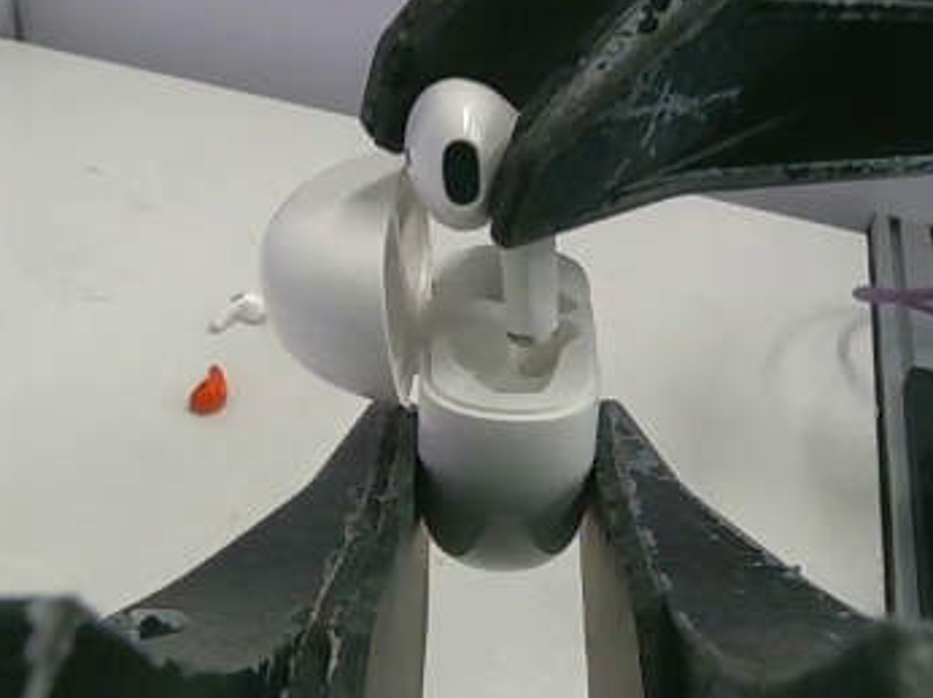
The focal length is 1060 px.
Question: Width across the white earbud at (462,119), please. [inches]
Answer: 0.4in

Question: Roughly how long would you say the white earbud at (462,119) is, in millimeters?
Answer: 14mm

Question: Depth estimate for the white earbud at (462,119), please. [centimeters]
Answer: 10.6cm

